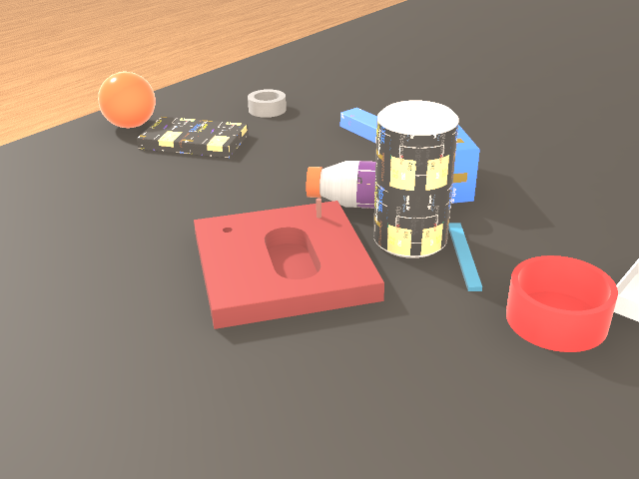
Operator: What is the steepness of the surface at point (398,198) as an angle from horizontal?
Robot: 90°
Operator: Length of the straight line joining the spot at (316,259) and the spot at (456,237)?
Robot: 134mm
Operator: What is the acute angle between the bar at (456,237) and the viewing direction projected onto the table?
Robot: 0°
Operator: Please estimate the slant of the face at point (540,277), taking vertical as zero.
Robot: 0°
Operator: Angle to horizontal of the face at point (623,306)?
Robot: 90°
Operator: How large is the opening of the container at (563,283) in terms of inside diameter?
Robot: 66mm
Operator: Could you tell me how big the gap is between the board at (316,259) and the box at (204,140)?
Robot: 157mm
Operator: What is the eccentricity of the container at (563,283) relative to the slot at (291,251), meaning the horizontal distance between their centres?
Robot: 216mm
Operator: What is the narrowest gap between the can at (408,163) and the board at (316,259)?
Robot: 19mm
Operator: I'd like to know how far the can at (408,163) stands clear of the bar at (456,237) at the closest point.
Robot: 5mm
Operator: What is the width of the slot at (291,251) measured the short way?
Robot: 38mm
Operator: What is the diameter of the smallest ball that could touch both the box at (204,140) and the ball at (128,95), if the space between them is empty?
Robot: 11mm
